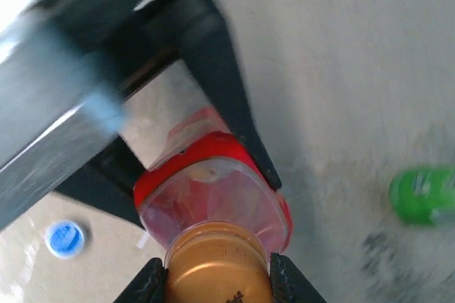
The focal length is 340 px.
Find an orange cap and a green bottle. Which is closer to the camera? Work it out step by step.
Orange cap: at (219, 294), depth ≈ 8.5 cm
Green bottle: at (441, 194), depth ≈ 32.0 cm
Depths: 8.5 < 32.0
Closer to the camera: orange cap
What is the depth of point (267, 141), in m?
0.357
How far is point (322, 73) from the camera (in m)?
0.388
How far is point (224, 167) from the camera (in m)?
0.128
